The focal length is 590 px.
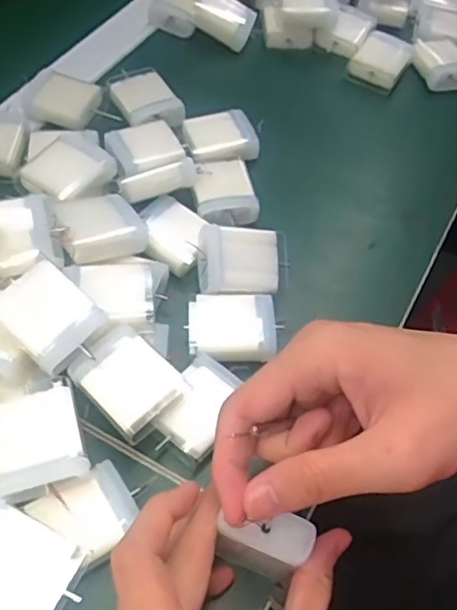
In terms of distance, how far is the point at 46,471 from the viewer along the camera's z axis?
0.867 feet

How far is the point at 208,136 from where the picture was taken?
1.432ft

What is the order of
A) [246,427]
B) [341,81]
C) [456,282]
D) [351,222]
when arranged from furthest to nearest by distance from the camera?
[456,282], [341,81], [351,222], [246,427]

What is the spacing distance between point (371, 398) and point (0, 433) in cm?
17.2

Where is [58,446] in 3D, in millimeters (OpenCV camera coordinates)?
(-80, 67, 275)

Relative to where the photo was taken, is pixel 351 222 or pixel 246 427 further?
pixel 351 222

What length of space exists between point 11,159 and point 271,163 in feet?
0.60

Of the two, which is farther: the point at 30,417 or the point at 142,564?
the point at 30,417

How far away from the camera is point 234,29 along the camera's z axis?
0.51 m

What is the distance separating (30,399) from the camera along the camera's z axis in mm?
286

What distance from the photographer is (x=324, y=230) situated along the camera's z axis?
0.41 m

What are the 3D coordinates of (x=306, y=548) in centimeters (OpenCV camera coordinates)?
(3.2, 10.3, 24.2)

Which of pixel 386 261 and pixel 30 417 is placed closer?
pixel 30 417

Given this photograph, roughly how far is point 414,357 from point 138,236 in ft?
0.62

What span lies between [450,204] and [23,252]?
0.31 meters

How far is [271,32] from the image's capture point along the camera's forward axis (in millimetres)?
519

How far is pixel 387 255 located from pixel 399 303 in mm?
40

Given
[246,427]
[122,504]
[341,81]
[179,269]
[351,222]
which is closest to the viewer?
[246,427]

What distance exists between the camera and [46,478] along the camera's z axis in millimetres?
264

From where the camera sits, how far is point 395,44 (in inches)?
20.51

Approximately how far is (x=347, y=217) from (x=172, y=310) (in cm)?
14.6

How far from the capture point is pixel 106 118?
1.498ft

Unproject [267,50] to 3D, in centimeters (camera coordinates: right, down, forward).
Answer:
(3.3, -21.9, 52.9)
